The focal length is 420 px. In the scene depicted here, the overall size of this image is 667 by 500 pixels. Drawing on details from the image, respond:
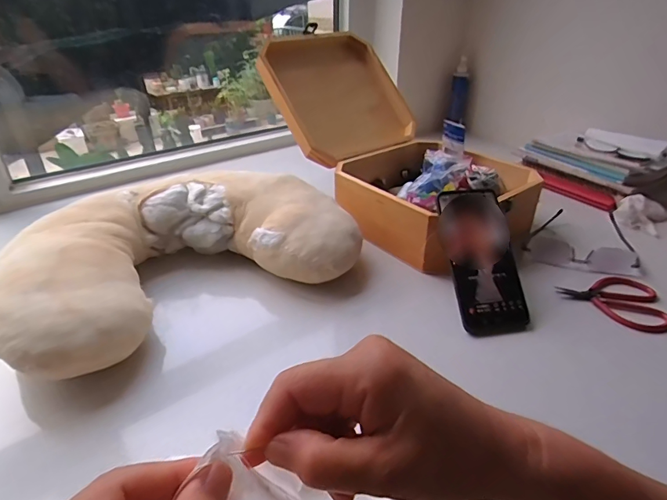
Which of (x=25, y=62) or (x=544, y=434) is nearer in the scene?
(x=544, y=434)

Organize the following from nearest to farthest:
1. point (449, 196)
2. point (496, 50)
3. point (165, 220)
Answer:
point (449, 196), point (165, 220), point (496, 50)

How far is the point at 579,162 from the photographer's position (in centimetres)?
77.1

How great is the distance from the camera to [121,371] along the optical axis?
17.18 inches

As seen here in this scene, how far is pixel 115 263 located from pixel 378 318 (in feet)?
1.003

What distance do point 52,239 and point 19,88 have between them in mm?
1155

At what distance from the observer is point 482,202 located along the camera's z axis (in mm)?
489

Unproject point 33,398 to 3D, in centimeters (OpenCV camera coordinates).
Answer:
(-29.3, 14.6, 41.5)

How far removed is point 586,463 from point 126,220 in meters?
0.513

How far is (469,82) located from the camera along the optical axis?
3.350ft

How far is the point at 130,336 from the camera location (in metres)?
0.400

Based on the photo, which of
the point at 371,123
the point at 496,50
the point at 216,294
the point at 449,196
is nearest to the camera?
the point at 449,196

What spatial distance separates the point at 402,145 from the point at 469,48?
405 mm

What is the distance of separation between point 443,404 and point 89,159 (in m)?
1.086

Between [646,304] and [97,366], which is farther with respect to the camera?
[646,304]

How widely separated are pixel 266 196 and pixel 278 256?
0.102 metres

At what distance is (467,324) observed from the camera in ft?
1.489

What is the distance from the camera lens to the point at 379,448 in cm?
18.4

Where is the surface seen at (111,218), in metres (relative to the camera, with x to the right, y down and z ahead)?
(-0.269, -0.038, 0.514)

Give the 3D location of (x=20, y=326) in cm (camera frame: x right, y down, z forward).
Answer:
(-26.6, 6.5, 36.0)

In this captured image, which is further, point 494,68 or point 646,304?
point 494,68

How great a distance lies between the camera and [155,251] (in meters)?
0.561

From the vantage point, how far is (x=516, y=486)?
7.74 inches
